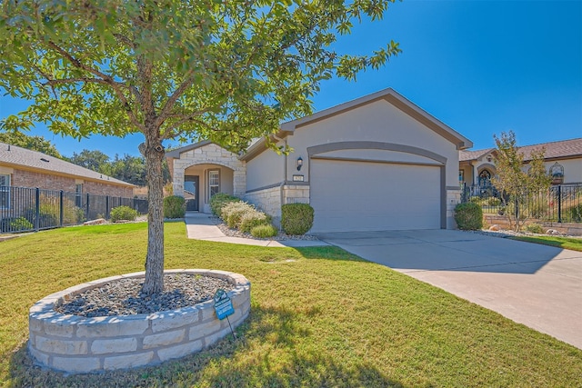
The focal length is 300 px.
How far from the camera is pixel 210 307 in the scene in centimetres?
307

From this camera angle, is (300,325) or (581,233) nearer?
(300,325)

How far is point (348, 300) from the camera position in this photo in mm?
3994

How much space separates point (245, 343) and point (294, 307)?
0.89 meters

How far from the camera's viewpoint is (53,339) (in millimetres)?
2668

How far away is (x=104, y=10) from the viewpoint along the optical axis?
1932mm

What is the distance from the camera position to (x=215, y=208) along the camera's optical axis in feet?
49.9

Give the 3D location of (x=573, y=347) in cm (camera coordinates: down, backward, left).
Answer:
(158, -308, -290)

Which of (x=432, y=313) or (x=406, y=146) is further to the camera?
(x=406, y=146)

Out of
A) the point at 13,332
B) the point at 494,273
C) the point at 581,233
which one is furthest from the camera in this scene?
the point at 581,233

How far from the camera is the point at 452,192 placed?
39.4 feet

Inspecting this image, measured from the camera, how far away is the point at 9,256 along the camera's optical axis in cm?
653

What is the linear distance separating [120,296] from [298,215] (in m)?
6.16

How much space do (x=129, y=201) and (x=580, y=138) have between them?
115 ft

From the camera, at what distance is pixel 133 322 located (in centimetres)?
268

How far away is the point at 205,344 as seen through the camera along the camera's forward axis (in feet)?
9.86

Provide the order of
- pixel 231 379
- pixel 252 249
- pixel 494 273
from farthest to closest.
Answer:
1. pixel 252 249
2. pixel 494 273
3. pixel 231 379

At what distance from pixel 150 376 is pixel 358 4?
15.0ft

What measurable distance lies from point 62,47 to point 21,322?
3197 mm

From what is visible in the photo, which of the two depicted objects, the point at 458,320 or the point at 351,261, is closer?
the point at 458,320

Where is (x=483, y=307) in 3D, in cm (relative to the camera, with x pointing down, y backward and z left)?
(149, -393, -252)

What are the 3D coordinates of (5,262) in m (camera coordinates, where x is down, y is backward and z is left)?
(1.38, -6.09, 5.81)

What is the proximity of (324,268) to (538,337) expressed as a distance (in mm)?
2994
